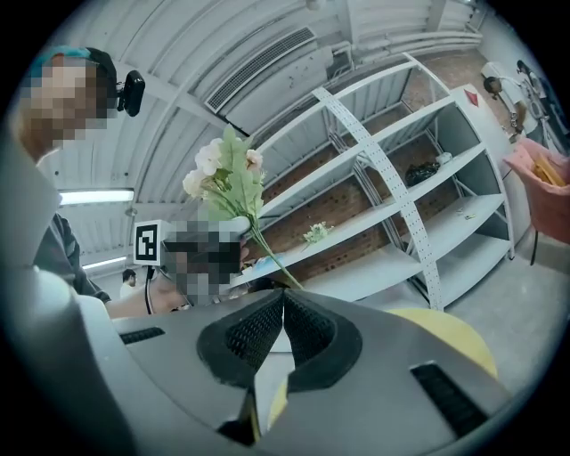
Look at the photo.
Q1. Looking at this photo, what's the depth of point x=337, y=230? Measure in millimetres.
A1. 978 mm

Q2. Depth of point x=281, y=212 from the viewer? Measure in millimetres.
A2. 1513 mm

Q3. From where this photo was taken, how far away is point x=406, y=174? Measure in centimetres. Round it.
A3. 83 cm

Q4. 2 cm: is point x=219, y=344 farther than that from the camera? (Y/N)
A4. Y

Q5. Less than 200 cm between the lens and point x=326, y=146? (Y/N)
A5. Y

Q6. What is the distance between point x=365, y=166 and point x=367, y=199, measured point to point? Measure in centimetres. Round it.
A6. 34 cm

